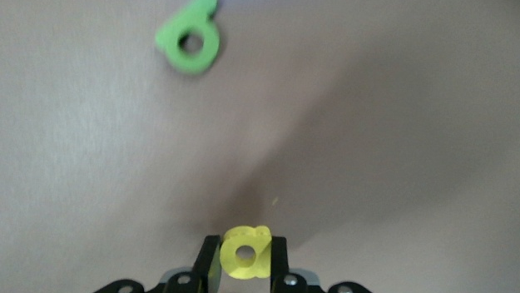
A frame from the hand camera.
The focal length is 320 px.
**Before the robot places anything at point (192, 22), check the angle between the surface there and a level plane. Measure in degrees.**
2

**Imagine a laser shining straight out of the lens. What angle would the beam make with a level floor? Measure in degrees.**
76

